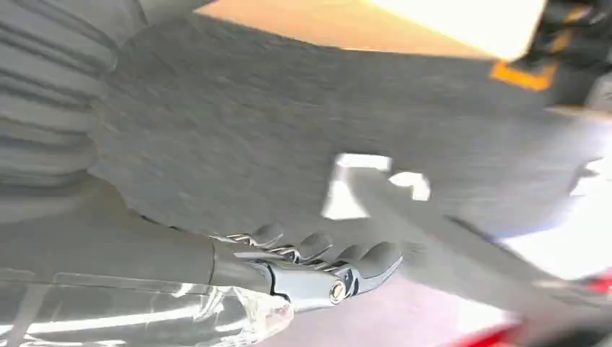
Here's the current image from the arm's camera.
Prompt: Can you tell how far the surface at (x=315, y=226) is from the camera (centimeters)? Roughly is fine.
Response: 152cm

